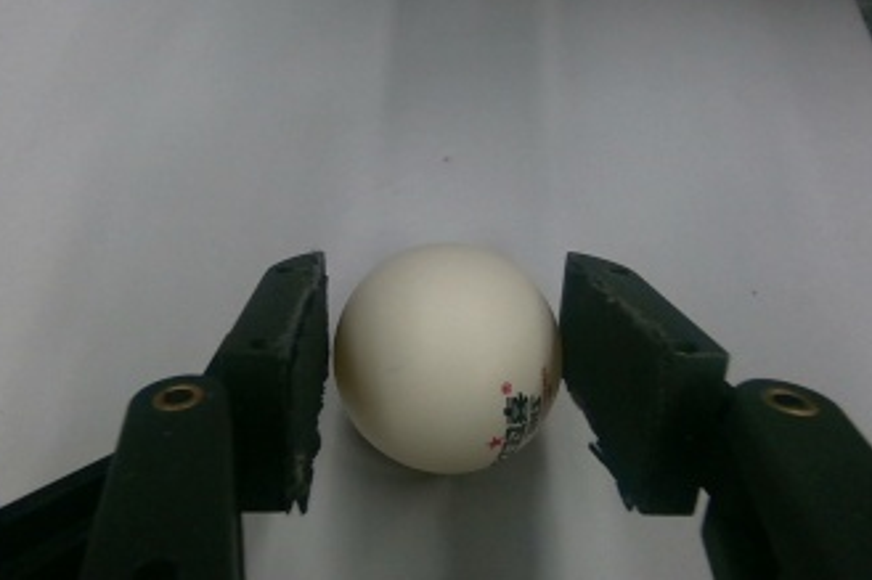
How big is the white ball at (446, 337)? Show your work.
True span ≈ 3.4 cm
Edge pixels: (446, 244), (446, 472)
Span in pixels = 472 − 244 = 228 px
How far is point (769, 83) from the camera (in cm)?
16.1
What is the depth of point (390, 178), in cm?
15.0
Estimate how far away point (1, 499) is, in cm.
11.7
